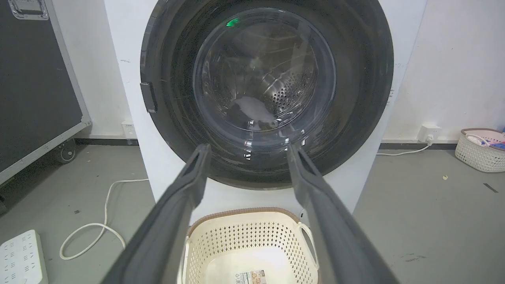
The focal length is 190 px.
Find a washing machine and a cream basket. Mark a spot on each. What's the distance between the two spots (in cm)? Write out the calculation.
Washing machine: at (255, 76), depth: about 44.5 cm
Cream basket: at (246, 247), depth: about 58.3 cm
Difference in the image plane: about 47.9 cm
Depth difference = 58.3 - 44.5 = 13.8 cm
Distance = sqrt(difference in the image plane^2 + depth difference^2) = sqrt(47.9^2 + 13.8^2) = 49.8 cm
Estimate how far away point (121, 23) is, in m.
0.357
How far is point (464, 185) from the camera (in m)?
0.839
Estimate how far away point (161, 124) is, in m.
0.424
